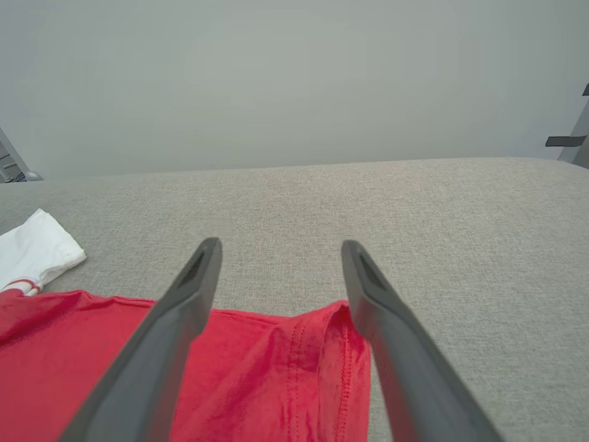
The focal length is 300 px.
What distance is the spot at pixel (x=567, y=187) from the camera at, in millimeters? About 338 millimeters.
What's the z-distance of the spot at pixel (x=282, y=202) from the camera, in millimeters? About 327 millimeters.
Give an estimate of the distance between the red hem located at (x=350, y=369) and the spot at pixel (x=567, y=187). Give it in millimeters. About 326 millimeters.
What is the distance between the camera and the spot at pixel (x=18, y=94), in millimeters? About 571 millimeters.
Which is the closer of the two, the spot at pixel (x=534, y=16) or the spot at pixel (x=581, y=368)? The spot at pixel (x=581, y=368).
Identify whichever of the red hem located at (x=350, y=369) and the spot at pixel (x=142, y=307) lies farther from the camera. The spot at pixel (x=142, y=307).
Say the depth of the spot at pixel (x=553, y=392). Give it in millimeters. About 179 millimeters.
